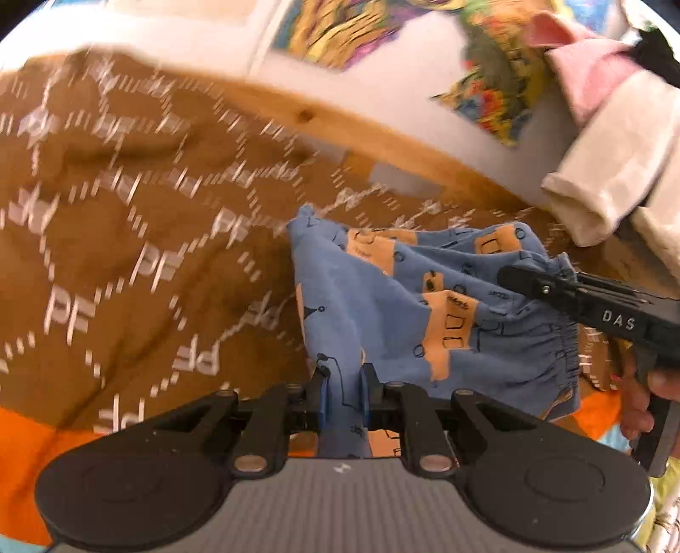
How much is the distance from point (168, 223) to point (145, 335)? Report lengths in centimetres. 8.5 cm.
Compute the depth of point (298, 331) in camera coordinates. Report lengths in centimetres. 26.4 cm.
So how far away from us is point (530, 176) in this picture? Report lengths in centimetres. 62.6 cm.
